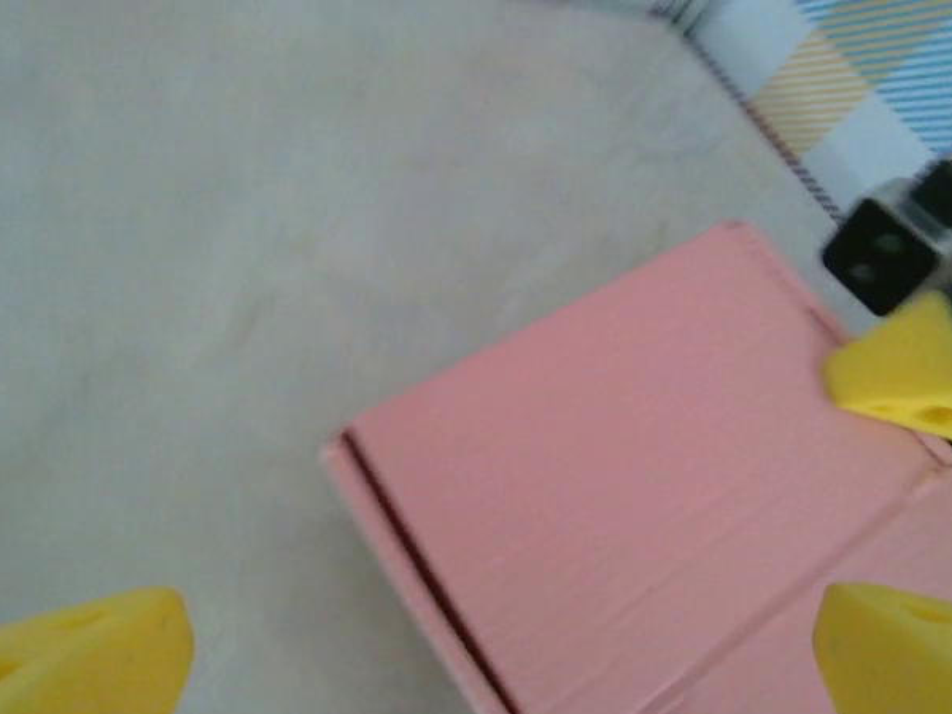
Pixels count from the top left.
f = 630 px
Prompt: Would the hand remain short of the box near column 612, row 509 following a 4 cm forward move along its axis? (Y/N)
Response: Y.

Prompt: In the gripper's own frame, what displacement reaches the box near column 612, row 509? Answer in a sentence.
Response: The fingertips will meet the box near column 612, row 509 after a gripper-frame move of 2.9 cm right, 2.7 cm down and 6.2 cm forward.

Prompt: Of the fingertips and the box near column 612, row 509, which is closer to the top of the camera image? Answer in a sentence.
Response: The box near column 612, row 509 is nearer the top of the camera image than the fingertips.

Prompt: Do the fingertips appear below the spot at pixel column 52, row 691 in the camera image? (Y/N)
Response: N.

